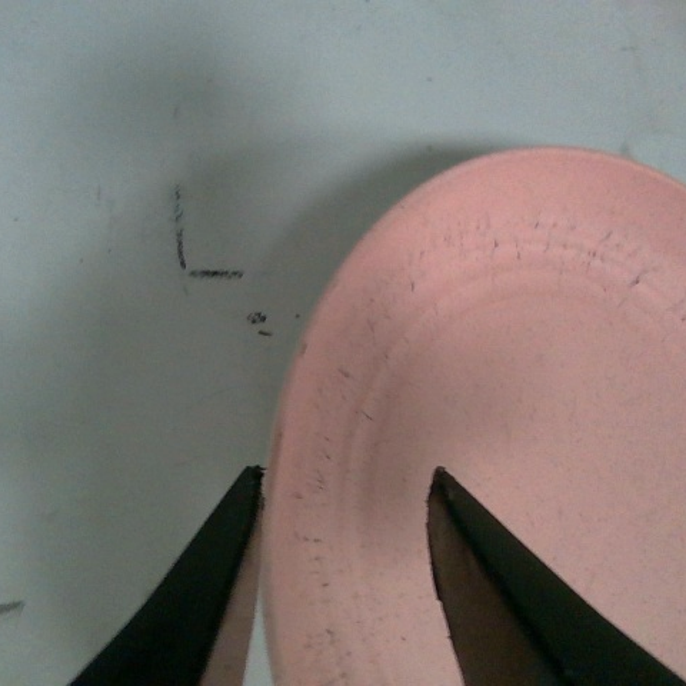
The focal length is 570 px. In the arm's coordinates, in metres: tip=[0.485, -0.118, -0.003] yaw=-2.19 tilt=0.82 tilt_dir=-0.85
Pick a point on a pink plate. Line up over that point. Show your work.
Pink plate: at (529, 332)
Going straight down, the gripper lands at: (274, 481)
Error right in the image ≈ 0.090 m
Error up in the image ≈ 0.052 m
Image right, in the arm's axes = (cos(yaw), sin(yaw)) = (cos(-2.19), sin(-2.19)) = (-0.580, -0.814)
Image up, in the arm's axes = (-sin(yaw), cos(yaw)) = (0.814, -0.580)
Move = error right × image right + error up × image up = 0.090 × (-0.580, -0.814) + 0.052 × (0.814, -0.580) = (-0.010, -0.103) m
New position = tip + move = (0.485, -0.118) + (-0.010, -0.103) = (0.475, -0.221) m
Distance to move = √((-0.010)² + (-0.103)²) = 0.103 m
Lined up to begin with (within 0.02 m)? 0.103 ≥ 0.02, so no
